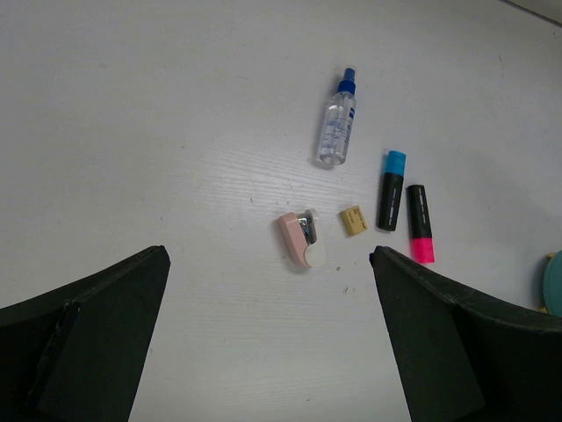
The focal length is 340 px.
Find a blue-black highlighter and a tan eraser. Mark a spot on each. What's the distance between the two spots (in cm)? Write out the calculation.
Blue-black highlighter: pixel (390, 189), depth ≈ 43.6 cm
Tan eraser: pixel (353, 221), depth ≈ 41.3 cm
Difference across the image ≈ 6.5 cm
Depth difference = 43.6 - 41.3 = 2.3 cm
Distance = √(difference across the image² + depth difference²) = √(6.5² + 2.3²) = 6.9 cm
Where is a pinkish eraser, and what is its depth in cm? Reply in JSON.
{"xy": [301, 239], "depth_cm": 37.1}
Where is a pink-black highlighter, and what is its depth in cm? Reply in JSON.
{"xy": [420, 222], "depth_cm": 44.6}
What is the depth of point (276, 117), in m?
0.410
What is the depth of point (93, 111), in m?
0.340
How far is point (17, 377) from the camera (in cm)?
6.7
